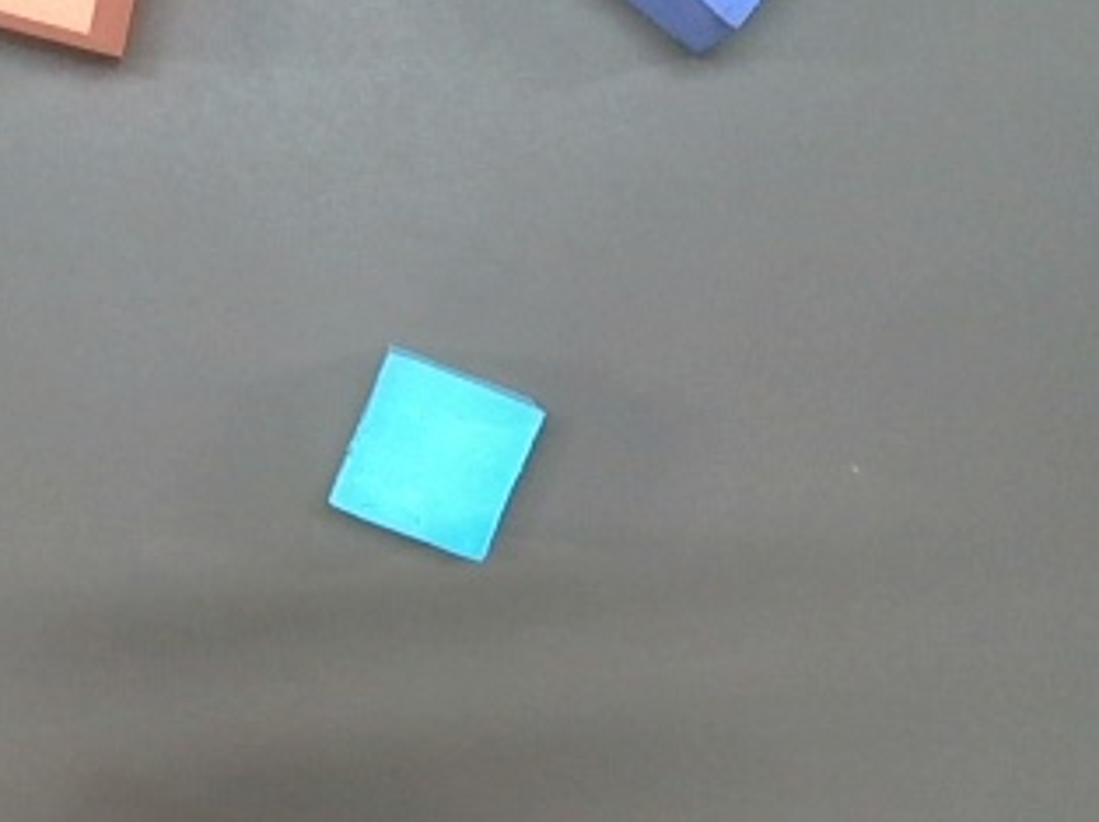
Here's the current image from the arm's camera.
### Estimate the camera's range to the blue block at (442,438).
Estimated at 488 mm.

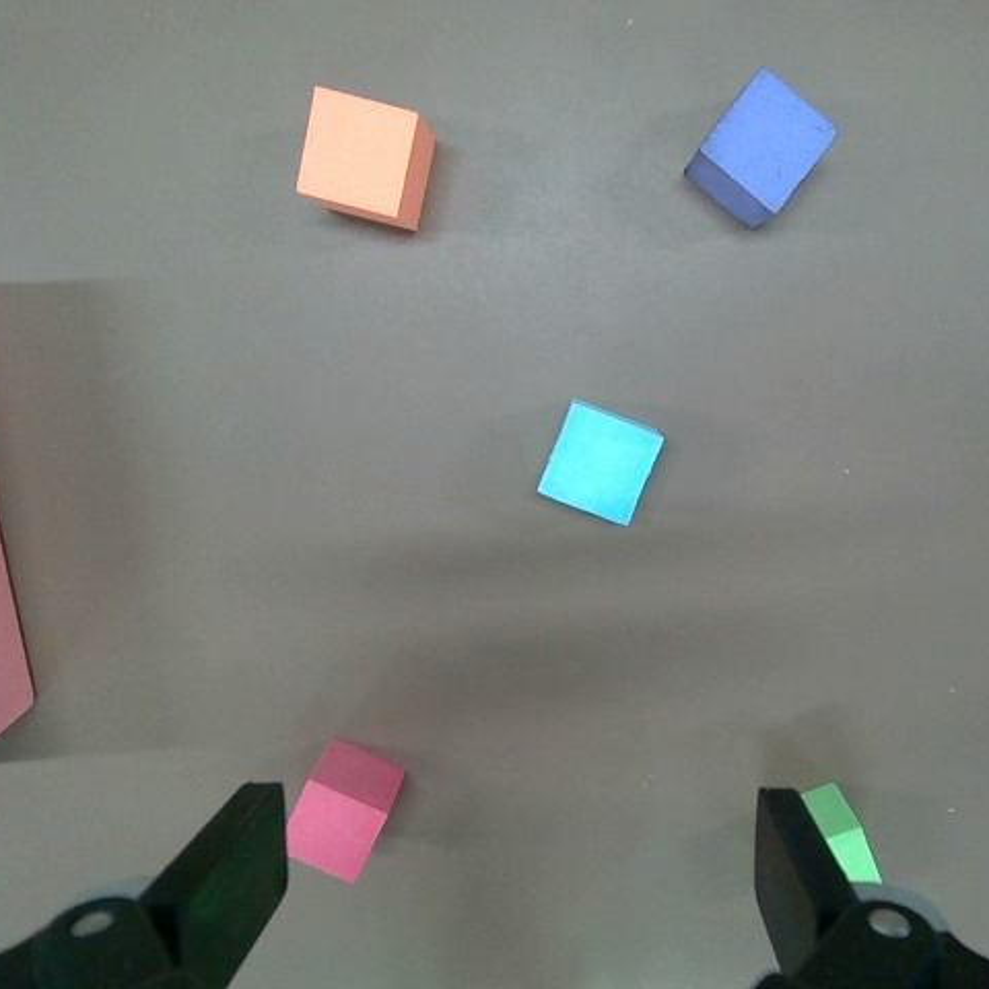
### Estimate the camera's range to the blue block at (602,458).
Estimated at 491 mm.

